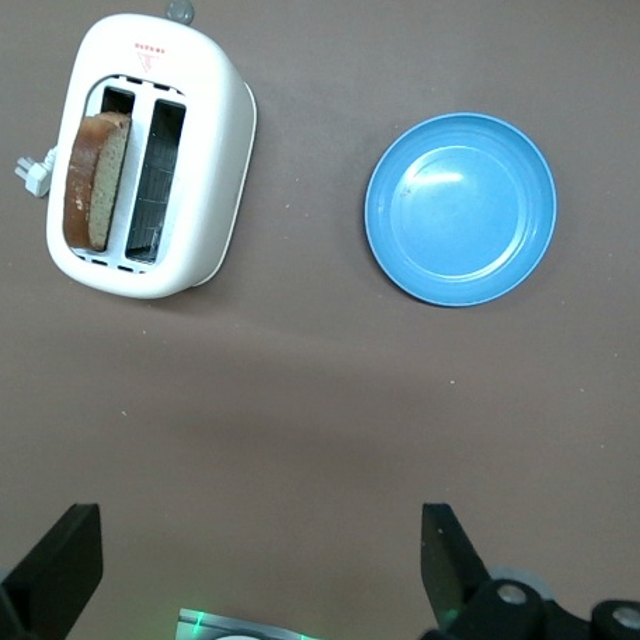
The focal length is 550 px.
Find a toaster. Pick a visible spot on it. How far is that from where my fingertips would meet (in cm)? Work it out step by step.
Where the fingertips would meet: at (263, 514), depth ≈ 16.4 cm
Toaster: at (148, 68), depth ≈ 41.6 cm
Forward = object depth − fingertip depth = 41.6 − 16.4 = 25.2 cm
Right of the fingertips ≈ -10.5 cm
Down from the fingertips ≈ -24.8 cm
Total distance = √(forward² + right² + down²) = √(25.2² + (-10.5)² + (-24.8)²) = 36.9 cm
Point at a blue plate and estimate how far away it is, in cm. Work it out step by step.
Location: (459, 201)
Opposite edges: (461, 114), (461, 305)
Apparent span = 305 − 114 = 191 px
True span ≈ 19.6 cm
Depth = focal length × true span / apparent span = 550 × 19.6 / 191 = 56.4 cm
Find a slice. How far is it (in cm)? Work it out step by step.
Location: (101, 141)
Opposite edges: (79, 248), (105, 113)
Apparent span = √((105 − 79)² + (248 − 113)²) = 137 px
True span ≈ 10.3 cm
Depth = focal length × true span / apparent span = 550 × 10.3 / 137 = 41.4 cm
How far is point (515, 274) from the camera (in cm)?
57.4
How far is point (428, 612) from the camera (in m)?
0.663
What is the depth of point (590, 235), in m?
0.583
